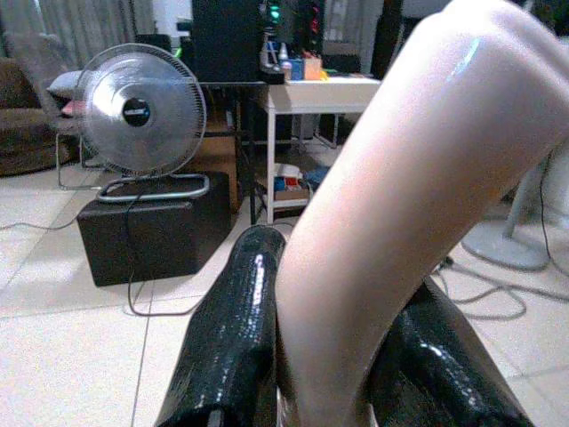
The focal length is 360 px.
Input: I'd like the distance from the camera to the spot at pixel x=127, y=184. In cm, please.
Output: 130.7
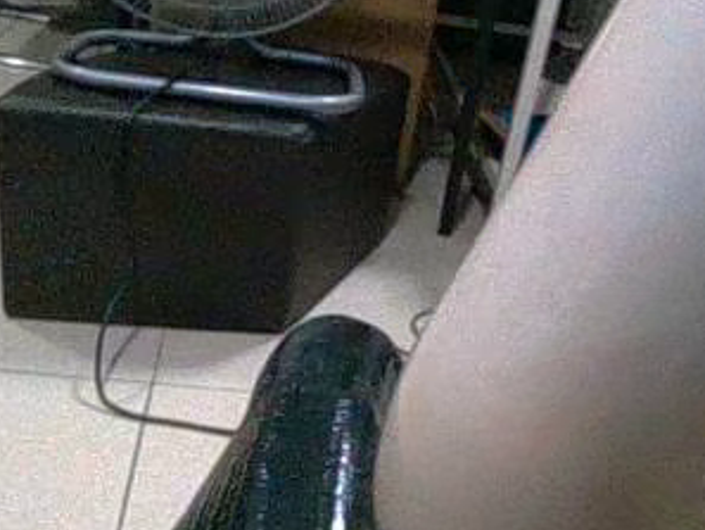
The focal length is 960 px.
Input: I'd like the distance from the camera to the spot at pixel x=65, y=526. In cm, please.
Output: 92.6
